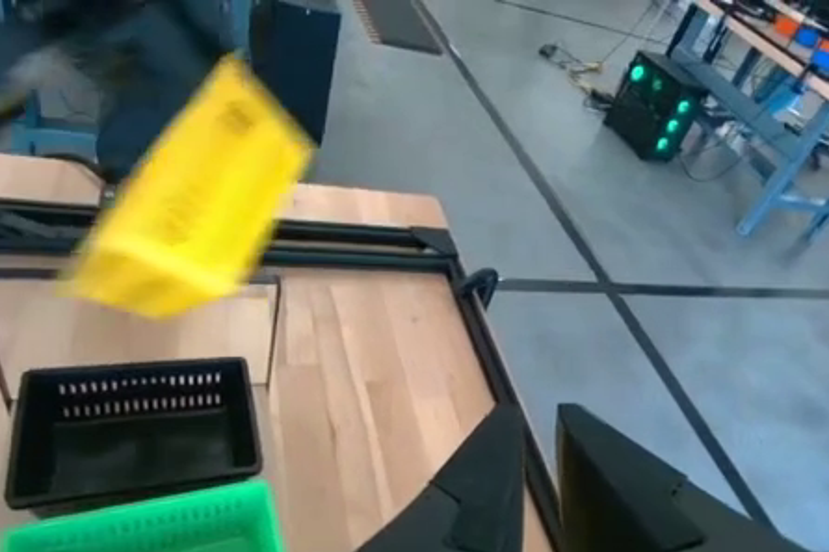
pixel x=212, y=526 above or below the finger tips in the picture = below
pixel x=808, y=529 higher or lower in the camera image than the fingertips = lower
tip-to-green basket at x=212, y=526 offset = left by 21.1 cm, down by 23.0 cm, forward by 26.1 cm
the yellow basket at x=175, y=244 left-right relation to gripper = left
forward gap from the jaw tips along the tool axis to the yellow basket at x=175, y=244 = 15.4 cm
